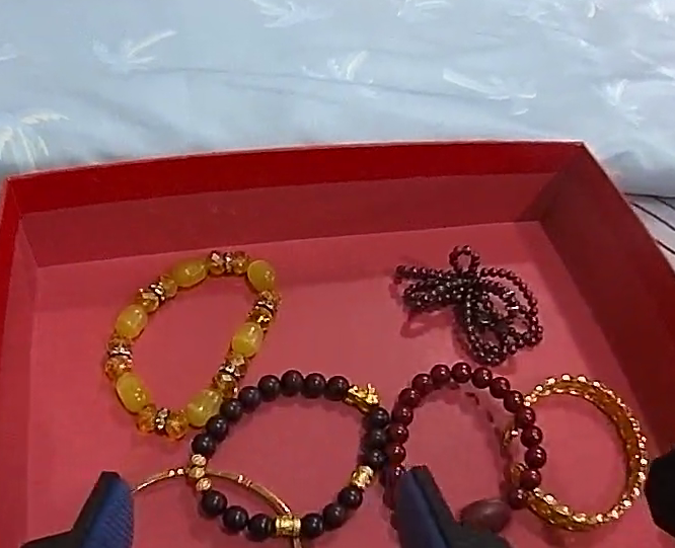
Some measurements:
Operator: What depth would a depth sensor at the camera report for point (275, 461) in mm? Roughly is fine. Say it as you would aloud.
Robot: One hundred ninety-five millimetres.
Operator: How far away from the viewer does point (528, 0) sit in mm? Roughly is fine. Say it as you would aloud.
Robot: Three hundred ninety-three millimetres.
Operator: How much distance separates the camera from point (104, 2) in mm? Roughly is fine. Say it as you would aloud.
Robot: Three hundred thirteen millimetres.
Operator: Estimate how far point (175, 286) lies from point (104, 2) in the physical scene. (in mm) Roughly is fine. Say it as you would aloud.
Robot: One hundred ninety-three millimetres.
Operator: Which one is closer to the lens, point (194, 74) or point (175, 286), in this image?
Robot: Point (175, 286).
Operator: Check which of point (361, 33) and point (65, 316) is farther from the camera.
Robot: Point (361, 33).
